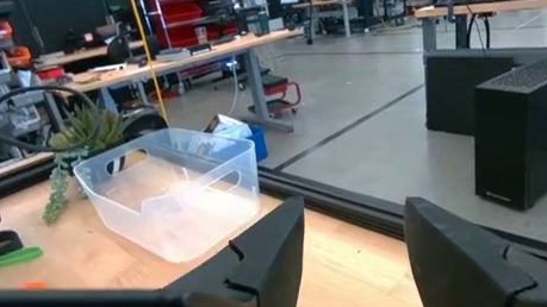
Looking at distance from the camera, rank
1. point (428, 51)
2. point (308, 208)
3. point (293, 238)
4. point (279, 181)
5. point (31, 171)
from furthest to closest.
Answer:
1. point (428, 51)
2. point (31, 171)
3. point (279, 181)
4. point (308, 208)
5. point (293, 238)

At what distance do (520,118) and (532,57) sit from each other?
0.672 metres

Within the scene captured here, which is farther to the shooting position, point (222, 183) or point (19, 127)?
point (19, 127)

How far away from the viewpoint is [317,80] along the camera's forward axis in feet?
14.430

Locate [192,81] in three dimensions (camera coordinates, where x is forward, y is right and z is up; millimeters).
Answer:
(4829, -969, 882)

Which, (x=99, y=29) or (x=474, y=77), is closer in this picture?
(x=474, y=77)

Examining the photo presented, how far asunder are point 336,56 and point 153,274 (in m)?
5.001

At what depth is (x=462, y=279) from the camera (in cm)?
7.0

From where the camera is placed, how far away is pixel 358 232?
373 millimetres

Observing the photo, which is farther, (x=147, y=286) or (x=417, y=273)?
(x=147, y=286)

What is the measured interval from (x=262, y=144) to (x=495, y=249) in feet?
8.669

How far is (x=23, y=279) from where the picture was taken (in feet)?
1.416

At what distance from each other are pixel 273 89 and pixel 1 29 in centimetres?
196.2

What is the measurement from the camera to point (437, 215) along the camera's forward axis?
0.087 m

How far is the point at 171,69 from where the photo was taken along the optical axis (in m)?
2.444

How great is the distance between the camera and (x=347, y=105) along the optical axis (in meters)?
3.405

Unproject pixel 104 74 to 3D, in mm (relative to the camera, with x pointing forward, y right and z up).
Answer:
(2479, -1028, 488)

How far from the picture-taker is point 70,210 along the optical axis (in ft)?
1.859

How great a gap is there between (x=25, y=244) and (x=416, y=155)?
2124 millimetres

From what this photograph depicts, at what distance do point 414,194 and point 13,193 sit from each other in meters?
1.668

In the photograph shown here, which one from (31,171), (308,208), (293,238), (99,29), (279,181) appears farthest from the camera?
(99,29)

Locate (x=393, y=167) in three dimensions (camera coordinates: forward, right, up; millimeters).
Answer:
(2194, 706, -80)

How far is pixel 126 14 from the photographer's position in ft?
13.655
